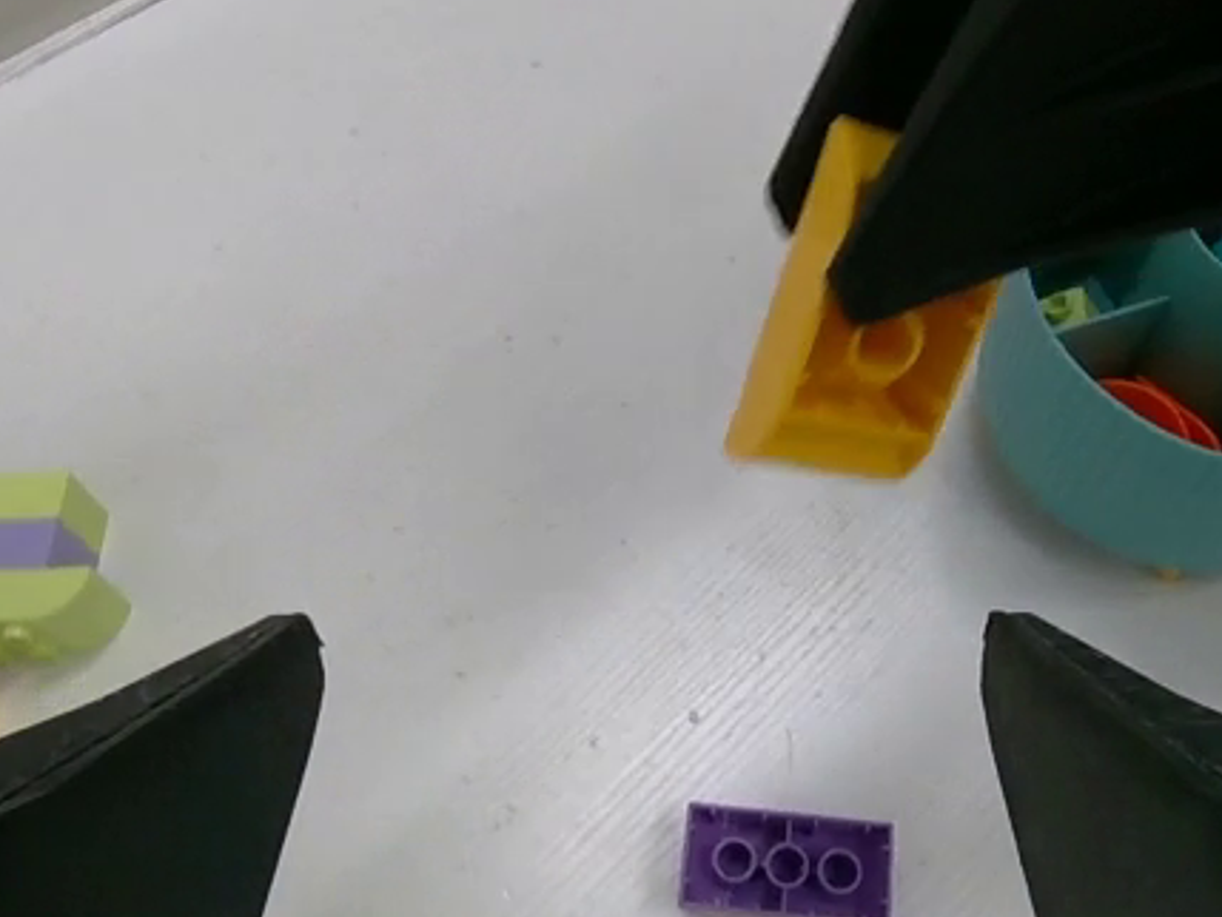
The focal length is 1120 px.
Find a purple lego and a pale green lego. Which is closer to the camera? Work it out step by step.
Purple lego: at (776, 864), depth ≈ 34.4 cm
Pale green lego: at (61, 499), depth ≈ 38.7 cm
Depths: 34.4 < 38.7
Answer: purple lego
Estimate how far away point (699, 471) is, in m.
0.43
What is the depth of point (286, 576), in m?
0.41
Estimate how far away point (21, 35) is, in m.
0.55
